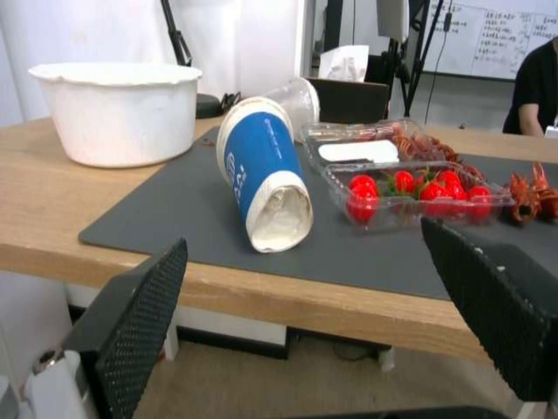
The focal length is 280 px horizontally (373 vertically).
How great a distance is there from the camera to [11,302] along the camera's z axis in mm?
990

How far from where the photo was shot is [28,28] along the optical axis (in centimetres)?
84.7

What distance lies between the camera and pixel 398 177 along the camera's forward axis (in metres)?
0.347

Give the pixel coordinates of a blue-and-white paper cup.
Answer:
[264,181]

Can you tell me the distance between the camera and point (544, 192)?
1.090 ft

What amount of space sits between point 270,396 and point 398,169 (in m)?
0.910

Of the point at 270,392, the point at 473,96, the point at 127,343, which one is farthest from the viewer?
the point at 473,96

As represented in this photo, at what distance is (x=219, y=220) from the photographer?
29.9 cm

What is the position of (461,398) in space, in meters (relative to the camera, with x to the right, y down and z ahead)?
(0.697, 0.532, 1.057)

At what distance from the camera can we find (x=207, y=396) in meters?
1.031

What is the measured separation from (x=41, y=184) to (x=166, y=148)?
15.6cm

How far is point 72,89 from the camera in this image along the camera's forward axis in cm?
34.4

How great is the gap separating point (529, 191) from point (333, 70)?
0.493m

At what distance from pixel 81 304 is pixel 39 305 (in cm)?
14.5

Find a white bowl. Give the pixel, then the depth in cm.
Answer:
[120,111], 36.1 cm

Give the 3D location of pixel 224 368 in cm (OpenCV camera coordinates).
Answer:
(-21.8, 46.9, 112.4)

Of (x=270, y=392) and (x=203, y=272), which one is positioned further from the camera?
(x=270, y=392)

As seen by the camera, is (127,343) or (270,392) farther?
(270,392)

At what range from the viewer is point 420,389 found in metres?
1.086

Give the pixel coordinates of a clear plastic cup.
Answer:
(299, 102)
